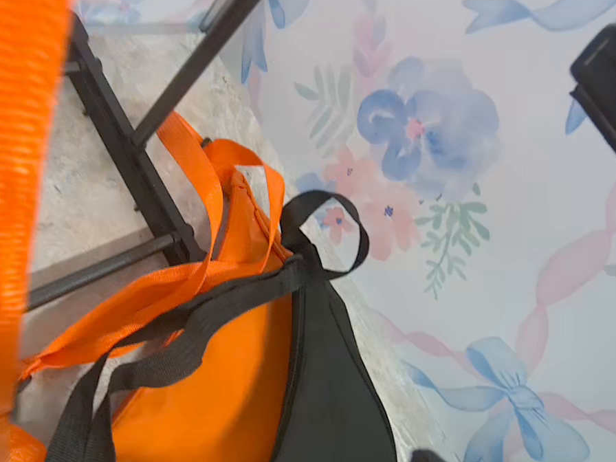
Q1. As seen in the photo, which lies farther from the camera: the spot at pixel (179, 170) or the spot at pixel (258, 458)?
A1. The more distant is the spot at pixel (179, 170).

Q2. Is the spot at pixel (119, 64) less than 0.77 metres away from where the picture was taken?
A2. Yes.

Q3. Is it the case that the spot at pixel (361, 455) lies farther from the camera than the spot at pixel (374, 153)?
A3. No.

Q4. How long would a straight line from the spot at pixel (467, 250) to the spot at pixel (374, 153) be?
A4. roughly 0.147 metres

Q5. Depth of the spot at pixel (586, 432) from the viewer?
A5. Close to 0.585 metres.

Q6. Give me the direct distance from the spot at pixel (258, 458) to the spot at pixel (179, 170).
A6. Somewhere around 0.260 metres.

